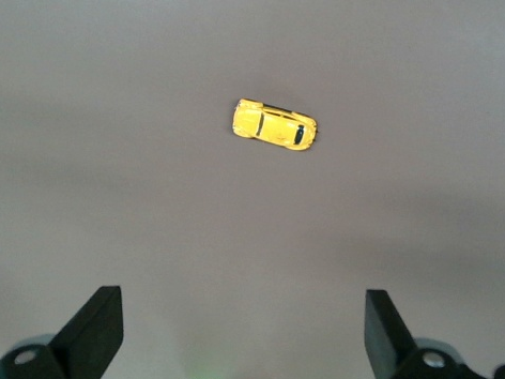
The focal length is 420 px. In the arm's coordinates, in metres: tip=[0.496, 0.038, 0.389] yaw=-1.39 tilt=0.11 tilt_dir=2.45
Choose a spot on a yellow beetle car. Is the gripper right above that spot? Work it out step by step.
Yellow beetle car: pixel (291, 130)
Spot straight below the gripper: (288, 140)
Error right in the picture ~ 0.004 m
Error up in the picture ~ 0.013 m
Picture right, in the arm's axes = (cos(yaw), sin(yaw)) = (cos(-1.39), sin(-1.39)) = (0.180, -0.984)
Picture up, in the arm's axes = (-sin(yaw), cos(yaw)) = (0.984, 0.180)
Move = error right * picture right + error up * picture up = 0.004 * (0.180, -0.984) + 0.013 * (0.984, 0.180) = (0.014, -0.002) m
New position = tip + move = (0.496, 0.038) + (0.014, -0.002) = (0.510, 0.036) m
Length of the move = sqrt(0.014**2 + (-0.002)**2) = 0.014 m
Lined up (within 0.02 m)? 0.014 < 0.02, so yes
